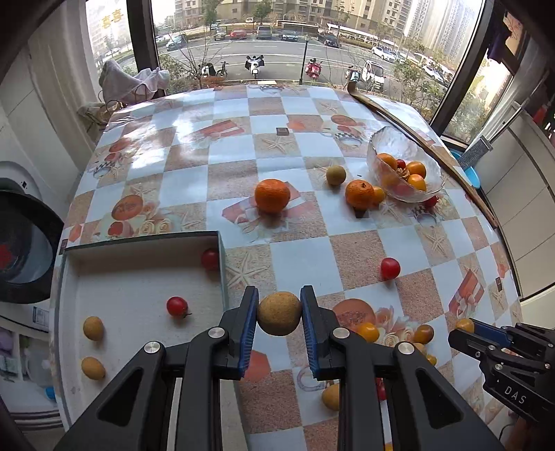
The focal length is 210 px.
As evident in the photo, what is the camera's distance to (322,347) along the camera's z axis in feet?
0.231

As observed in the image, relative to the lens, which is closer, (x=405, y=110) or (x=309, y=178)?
(x=309, y=178)

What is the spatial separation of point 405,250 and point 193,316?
9.81 inches

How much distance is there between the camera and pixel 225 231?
0.226 meters

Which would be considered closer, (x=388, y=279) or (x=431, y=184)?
(x=388, y=279)

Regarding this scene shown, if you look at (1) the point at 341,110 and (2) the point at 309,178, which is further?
(1) the point at 341,110

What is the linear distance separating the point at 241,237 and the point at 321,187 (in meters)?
0.121

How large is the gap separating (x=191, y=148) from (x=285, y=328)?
0.290 metres

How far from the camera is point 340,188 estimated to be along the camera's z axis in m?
0.269

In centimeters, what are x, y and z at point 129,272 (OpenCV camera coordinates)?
(-16.4, 3.8, 18.9)

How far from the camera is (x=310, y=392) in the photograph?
15.7 centimetres

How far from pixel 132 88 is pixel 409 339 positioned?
0.921m

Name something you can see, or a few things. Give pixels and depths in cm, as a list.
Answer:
- white box (222,263): 17.5 cm
- round tan fruit (279,317): 10.4 cm

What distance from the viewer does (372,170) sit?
0.847 ft

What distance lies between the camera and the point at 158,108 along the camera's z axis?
1.097 feet

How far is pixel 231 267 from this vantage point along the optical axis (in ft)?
0.683

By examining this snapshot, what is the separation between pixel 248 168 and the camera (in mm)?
271

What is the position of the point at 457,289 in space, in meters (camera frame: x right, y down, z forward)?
(0.243, 0.072, 0.212)
